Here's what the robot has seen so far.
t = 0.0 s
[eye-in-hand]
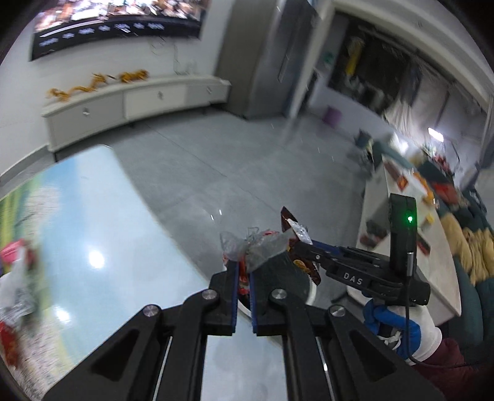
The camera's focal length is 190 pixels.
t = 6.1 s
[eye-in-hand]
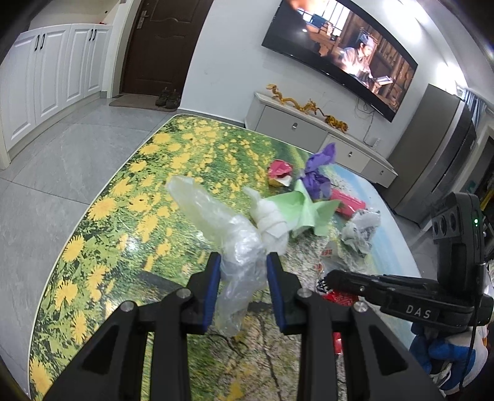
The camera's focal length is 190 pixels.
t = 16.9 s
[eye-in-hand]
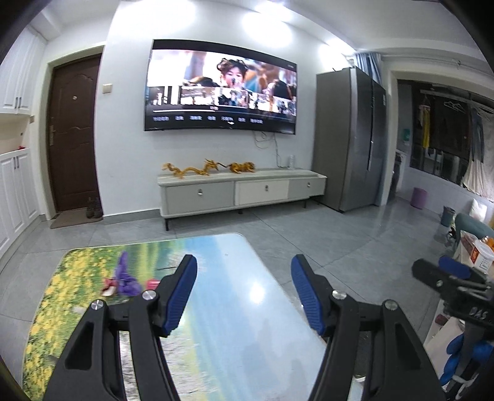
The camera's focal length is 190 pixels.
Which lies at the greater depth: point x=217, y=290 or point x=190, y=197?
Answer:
Point x=190, y=197 sits farther back.
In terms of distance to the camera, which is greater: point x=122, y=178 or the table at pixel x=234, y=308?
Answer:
Point x=122, y=178, I'd say.
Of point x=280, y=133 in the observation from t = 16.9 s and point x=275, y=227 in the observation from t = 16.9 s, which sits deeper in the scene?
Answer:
Point x=280, y=133 in the observation from t = 16.9 s sits farther back.
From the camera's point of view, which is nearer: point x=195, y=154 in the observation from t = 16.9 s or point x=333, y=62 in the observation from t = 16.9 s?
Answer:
That's point x=195, y=154 in the observation from t = 16.9 s.
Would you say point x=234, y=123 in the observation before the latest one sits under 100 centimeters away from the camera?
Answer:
no
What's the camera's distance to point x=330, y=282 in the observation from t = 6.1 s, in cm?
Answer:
It's 15.6 centimeters away.
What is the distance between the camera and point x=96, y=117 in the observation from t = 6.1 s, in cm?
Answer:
About 114.1 centimeters.
